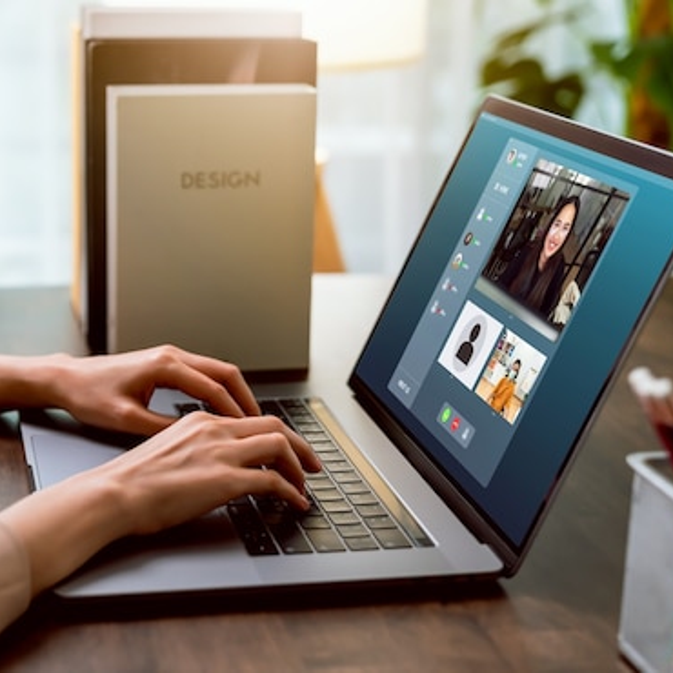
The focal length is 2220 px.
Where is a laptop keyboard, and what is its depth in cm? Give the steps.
Location: (326, 497)
Opposite edges: (179, 411), (431, 544)
Span in pixels = sqrt((431 - 179)**2 + (544 - 411)**2) = 285 px
True span ~ 16.0 cm
Depth = focal length * true span / span in pixels = 2220 * 16.0 / 285 = 124.6 cm
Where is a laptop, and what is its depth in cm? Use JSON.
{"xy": [437, 381], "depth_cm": 134.8}
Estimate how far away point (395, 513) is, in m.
1.255
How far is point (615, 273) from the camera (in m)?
1.185
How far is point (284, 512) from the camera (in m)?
1.246
